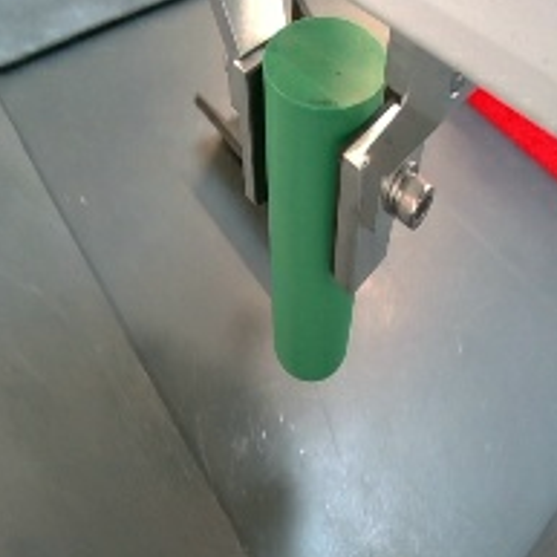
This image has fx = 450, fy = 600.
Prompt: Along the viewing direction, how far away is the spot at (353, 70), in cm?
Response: Approximately 12.0 centimetres.

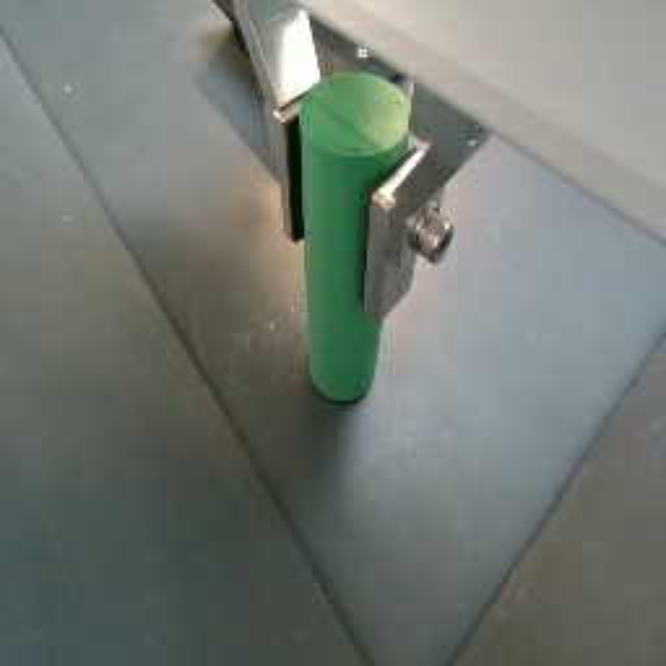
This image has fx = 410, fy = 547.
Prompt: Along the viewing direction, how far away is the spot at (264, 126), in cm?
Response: Approximately 27.1 centimetres.

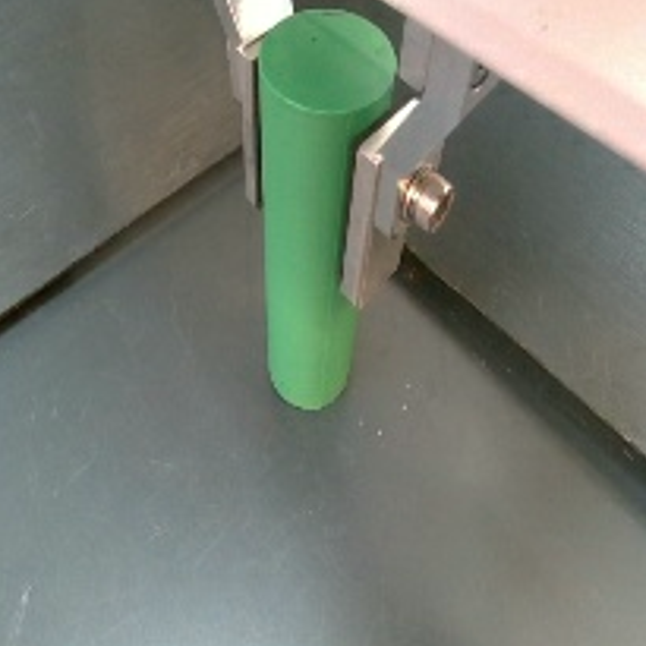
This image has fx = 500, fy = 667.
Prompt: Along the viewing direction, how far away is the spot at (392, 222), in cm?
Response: Approximately 12.2 centimetres.

